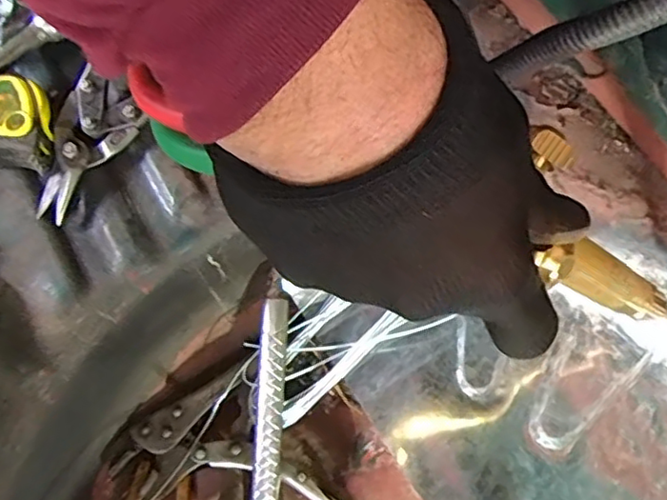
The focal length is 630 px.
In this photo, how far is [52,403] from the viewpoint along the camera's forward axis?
17.25 inches

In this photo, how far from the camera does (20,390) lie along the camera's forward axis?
426mm

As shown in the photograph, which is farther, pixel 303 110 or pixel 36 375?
pixel 36 375

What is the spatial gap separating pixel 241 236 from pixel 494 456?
267 millimetres

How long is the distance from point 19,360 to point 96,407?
8.6cm

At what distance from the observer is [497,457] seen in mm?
510

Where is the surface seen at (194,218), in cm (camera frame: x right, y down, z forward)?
(-10.4, -2.4, 46.6)

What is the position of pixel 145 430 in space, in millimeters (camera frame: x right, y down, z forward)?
(-159, 152, 523)

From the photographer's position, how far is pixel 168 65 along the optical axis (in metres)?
0.17

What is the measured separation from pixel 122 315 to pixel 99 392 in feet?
0.25

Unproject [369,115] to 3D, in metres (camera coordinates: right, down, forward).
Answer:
(0.009, -0.036, 0.168)

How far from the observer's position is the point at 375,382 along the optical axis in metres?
0.53

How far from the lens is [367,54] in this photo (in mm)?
163

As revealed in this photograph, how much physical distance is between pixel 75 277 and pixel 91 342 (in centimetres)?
4.9

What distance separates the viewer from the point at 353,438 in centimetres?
54.4

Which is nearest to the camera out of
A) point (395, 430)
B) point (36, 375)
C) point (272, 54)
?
point (272, 54)

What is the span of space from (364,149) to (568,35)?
0.462ft

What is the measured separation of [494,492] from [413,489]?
6.3 centimetres

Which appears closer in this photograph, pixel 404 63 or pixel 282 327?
pixel 404 63

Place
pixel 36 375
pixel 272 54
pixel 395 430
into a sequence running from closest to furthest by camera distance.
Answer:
1. pixel 272 54
2. pixel 36 375
3. pixel 395 430

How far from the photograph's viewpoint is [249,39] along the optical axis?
158 mm

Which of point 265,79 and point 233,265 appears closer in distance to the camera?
point 265,79

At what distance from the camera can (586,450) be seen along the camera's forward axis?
1.711 ft
